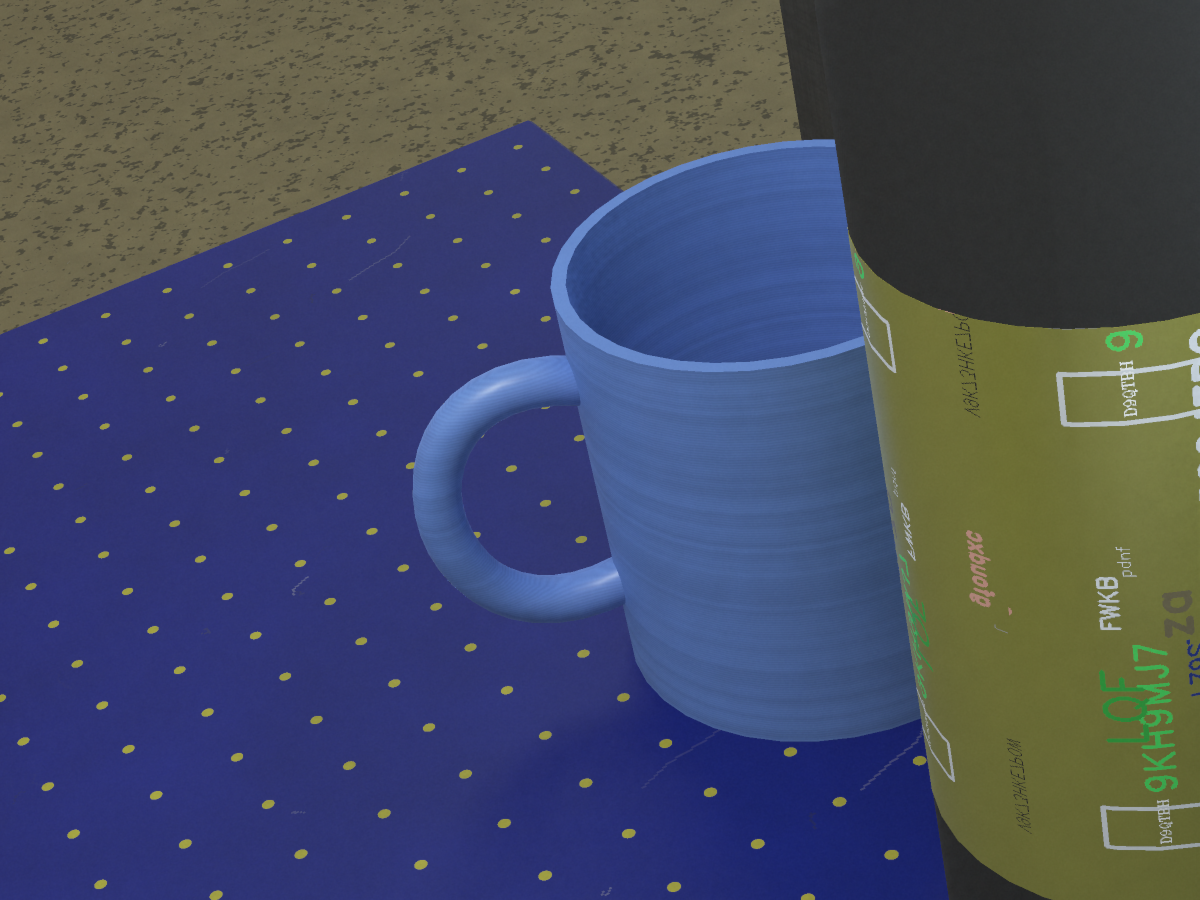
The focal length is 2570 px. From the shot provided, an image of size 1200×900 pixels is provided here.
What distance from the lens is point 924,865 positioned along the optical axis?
1.571 feet

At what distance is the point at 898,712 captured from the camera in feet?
1.674

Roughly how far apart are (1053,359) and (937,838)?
0.161 metres

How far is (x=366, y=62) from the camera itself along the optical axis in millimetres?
2608

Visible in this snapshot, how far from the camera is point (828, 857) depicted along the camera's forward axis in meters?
0.485

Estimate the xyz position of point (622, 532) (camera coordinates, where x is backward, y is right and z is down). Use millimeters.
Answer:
(-510, 4, 16)

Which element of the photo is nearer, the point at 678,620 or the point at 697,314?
the point at 678,620

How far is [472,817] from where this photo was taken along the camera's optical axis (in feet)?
1.684

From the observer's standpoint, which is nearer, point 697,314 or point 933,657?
point 933,657

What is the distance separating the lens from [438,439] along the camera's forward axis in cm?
50.1

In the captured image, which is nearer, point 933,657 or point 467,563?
point 933,657

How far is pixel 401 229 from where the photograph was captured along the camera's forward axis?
2.369ft

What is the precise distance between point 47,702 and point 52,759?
21mm

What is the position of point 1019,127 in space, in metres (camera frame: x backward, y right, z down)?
(-0.329, 0.054, -0.041)

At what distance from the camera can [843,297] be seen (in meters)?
0.548

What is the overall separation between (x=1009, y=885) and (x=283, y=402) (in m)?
0.294

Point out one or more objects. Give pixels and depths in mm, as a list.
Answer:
- mug [711,451]: 477 mm
